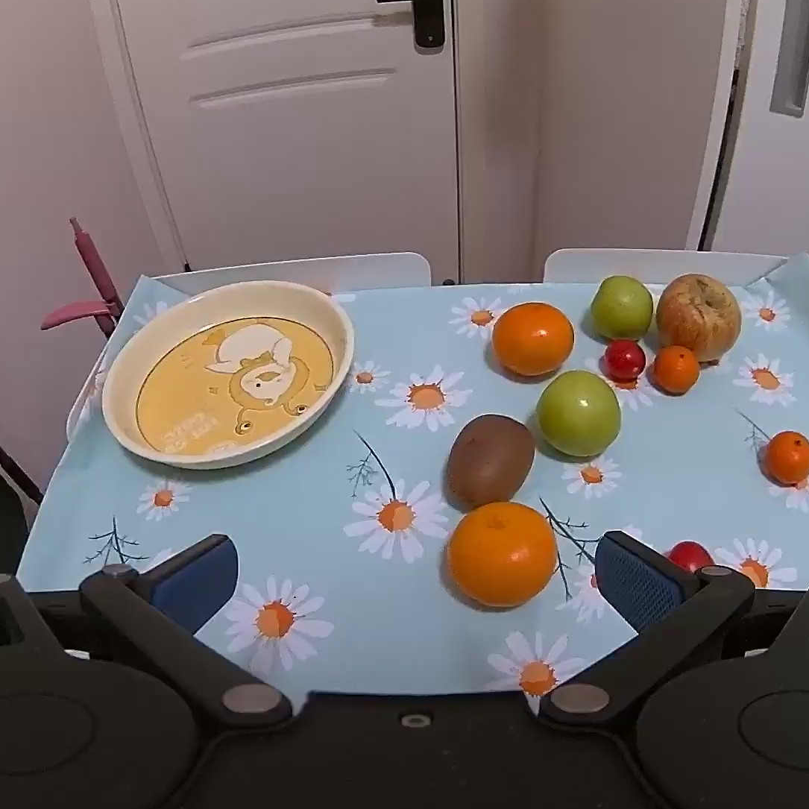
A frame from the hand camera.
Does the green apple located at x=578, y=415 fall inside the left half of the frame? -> no
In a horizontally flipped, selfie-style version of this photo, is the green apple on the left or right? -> left
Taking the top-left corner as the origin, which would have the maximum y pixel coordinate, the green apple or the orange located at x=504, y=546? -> the orange
